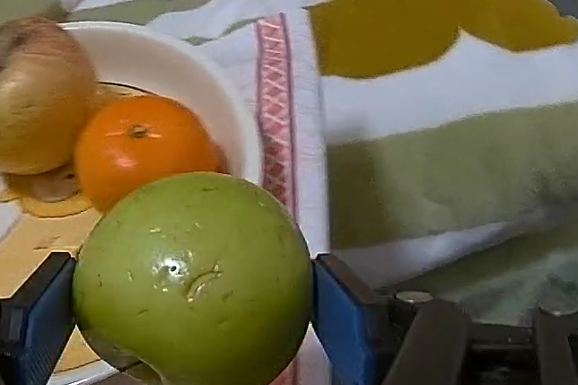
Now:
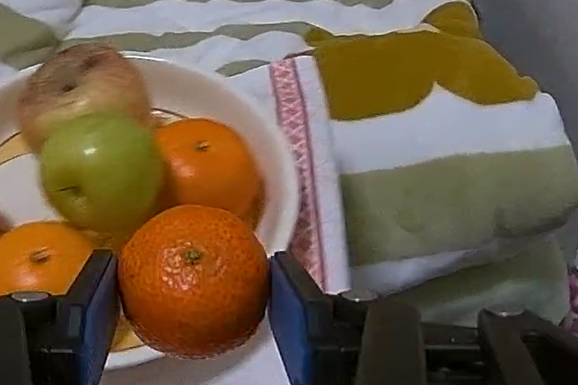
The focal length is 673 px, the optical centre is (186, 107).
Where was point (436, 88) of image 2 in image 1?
[464, 36]
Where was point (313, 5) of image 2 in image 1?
out of view
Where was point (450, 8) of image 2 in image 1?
out of view
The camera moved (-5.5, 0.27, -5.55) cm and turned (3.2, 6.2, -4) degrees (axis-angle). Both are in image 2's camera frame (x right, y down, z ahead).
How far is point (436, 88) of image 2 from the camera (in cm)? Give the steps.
Match in image 1: (464, 36)
Lens distortion: too large to triangulate
Estimated depth ≈ 52.0 cm
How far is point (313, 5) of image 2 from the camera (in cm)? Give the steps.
Match in image 1: out of view, so can't triangulate
Estimated depth ≈ 77.1 cm
